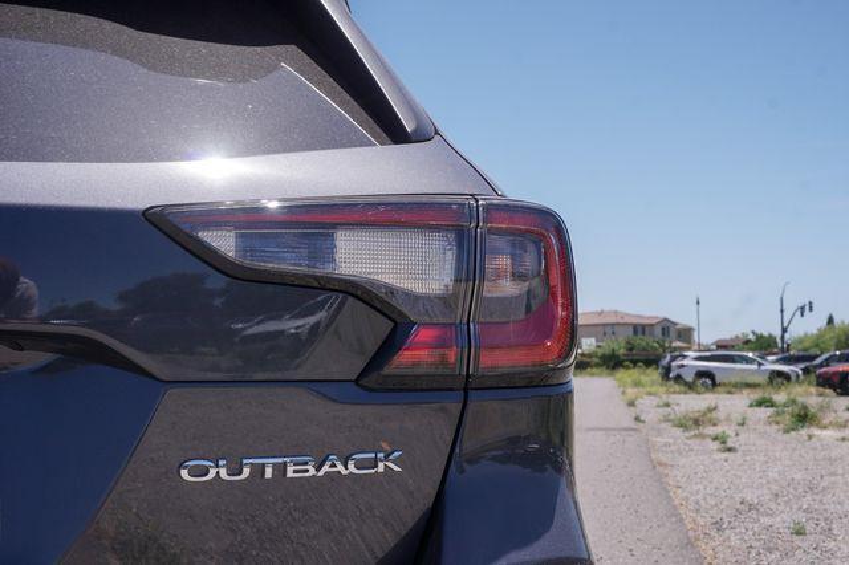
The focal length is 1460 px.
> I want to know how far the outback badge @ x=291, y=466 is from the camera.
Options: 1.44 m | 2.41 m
1.44 m
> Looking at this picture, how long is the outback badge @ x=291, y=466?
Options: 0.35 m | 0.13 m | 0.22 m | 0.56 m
0.22 m
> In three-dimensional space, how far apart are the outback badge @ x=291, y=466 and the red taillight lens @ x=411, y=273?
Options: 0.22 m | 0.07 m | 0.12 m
0.22 m
